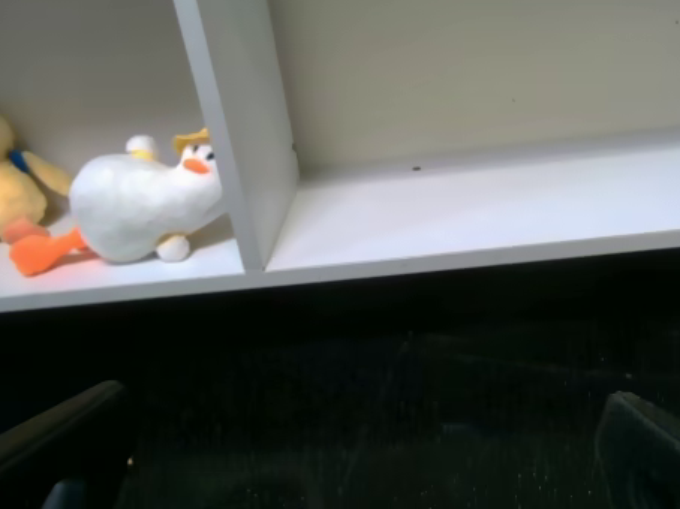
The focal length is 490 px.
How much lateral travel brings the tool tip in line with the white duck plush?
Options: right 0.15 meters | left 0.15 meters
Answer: left 0.15 meters
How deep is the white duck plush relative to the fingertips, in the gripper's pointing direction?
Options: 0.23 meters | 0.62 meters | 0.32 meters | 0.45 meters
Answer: 0.23 meters
